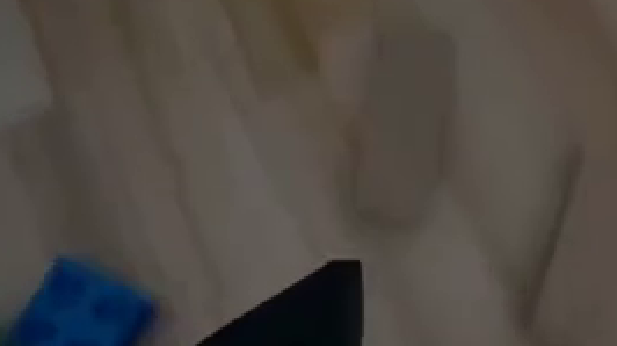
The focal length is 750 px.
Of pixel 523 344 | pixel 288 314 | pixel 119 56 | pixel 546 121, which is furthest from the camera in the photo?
pixel 119 56

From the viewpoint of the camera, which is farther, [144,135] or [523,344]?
[144,135]

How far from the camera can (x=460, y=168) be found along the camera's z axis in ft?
0.938

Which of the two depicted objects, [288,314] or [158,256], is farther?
[158,256]

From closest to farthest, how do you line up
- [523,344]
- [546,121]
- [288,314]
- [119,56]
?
[288,314]
[523,344]
[546,121]
[119,56]

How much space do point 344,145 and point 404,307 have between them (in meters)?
0.066

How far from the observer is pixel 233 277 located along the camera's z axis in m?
0.284

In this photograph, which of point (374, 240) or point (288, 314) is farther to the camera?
point (374, 240)

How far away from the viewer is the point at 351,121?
0.967ft

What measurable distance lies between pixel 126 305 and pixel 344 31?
13.0 centimetres

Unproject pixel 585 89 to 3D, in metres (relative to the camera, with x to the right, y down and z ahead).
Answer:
(0.111, -0.034, 0.289)

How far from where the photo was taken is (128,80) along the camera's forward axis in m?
0.308

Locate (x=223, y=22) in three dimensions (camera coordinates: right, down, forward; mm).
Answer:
(-32, -60, 311)

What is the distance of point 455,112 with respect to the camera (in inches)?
11.48

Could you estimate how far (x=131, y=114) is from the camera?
0.304m

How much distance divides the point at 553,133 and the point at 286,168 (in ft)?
0.342

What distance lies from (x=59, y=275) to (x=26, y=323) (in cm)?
1.8

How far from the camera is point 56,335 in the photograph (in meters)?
0.264

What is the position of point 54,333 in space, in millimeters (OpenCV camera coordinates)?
(-80, 52, 264)

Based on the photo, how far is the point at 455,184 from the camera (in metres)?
0.285

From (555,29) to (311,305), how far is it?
0.240 m

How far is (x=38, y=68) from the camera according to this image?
312 millimetres
